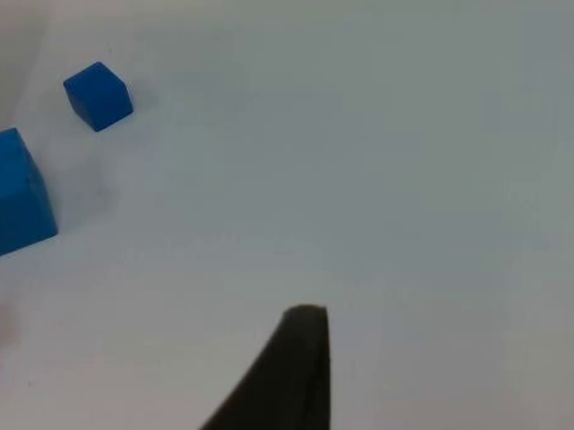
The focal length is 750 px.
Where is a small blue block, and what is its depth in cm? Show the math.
Pixel: (98, 97)
Edge pixels: (84, 70), (113, 122)
Span in pixels = √((113 - 84)² + (122 - 70)²) = 60 px
Real span ≈ 3.9 cm
Depth = focal length · real span / span in pixels = 750 · 3.9 / 60 = 48.8 cm
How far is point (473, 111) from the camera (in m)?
0.526
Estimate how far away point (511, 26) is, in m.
0.581
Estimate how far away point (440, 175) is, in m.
0.489
